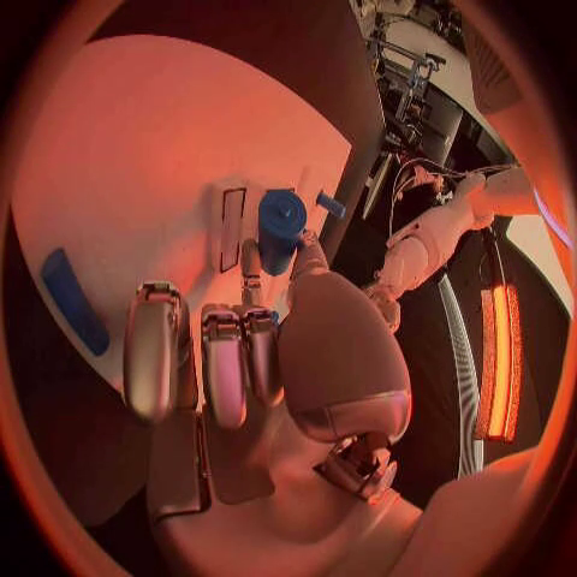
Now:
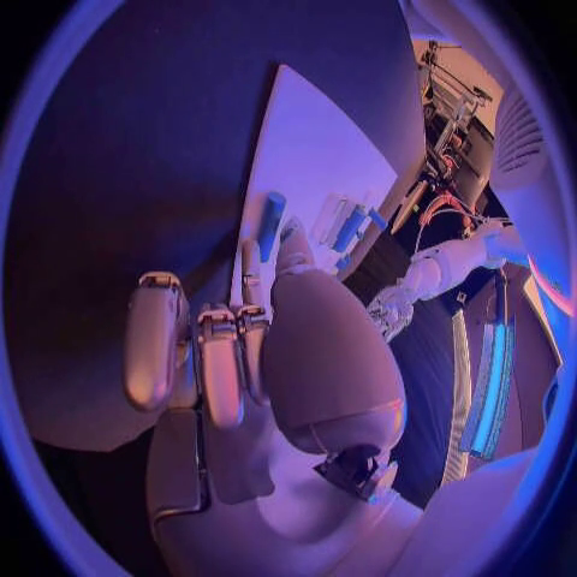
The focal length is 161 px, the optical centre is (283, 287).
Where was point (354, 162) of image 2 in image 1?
[244, 120]
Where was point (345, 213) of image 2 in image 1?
[253, 210]
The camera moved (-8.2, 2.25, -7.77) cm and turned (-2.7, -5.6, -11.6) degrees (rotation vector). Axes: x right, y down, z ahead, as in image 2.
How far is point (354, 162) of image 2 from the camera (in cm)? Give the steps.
In image 1: (244, 120)
Lens distortion: too large to triangulate
Estimated depth: about 15.7 cm
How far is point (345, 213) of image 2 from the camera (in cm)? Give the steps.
In image 1: (253, 210)
Lens distortion: too large to triangulate
Estimated depth: about 19.2 cm
